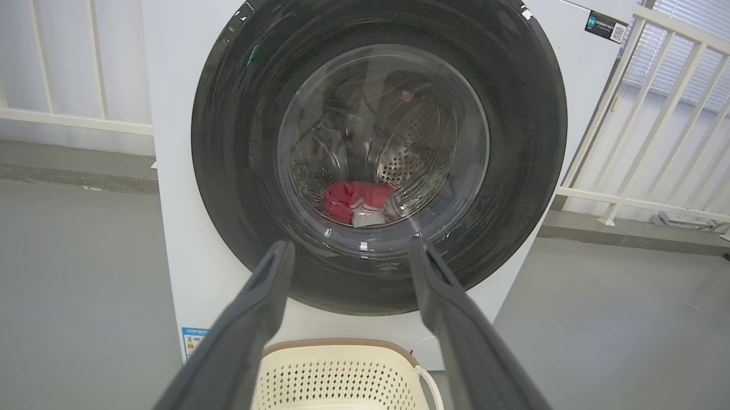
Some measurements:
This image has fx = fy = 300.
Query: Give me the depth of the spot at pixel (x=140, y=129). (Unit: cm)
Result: Around 94.0 centimetres.
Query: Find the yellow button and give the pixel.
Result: I'd need a view that shows the yellow button, and this one doesn't.
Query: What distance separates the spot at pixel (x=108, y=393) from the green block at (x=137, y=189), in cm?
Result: No green block in view, so I can't say.
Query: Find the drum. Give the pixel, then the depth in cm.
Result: (x=415, y=147), 48.1 centimetres
